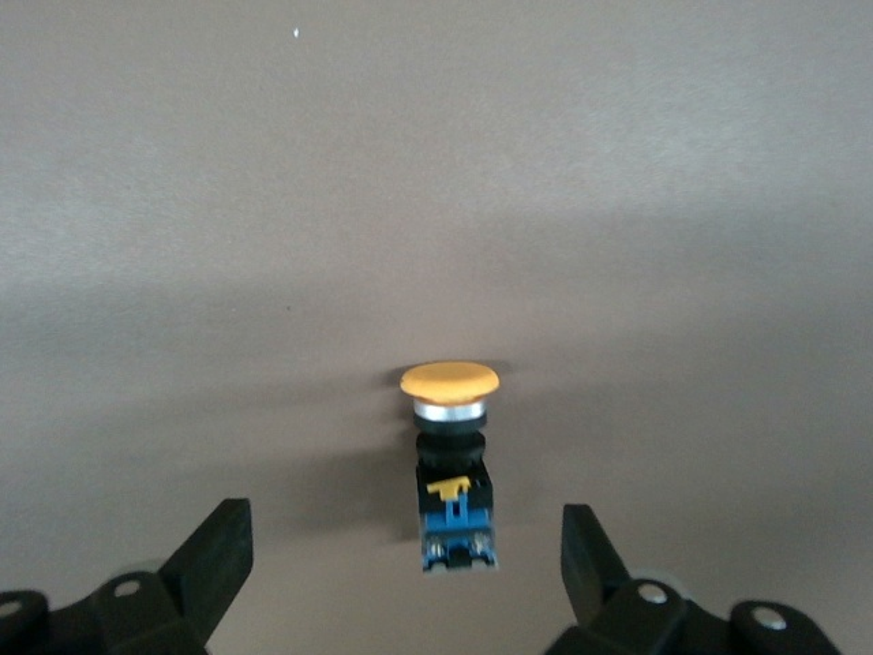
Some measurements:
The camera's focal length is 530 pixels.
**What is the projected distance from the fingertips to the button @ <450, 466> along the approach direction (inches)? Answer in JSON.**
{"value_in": 1.4}

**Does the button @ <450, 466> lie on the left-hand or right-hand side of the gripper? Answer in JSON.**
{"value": "right"}

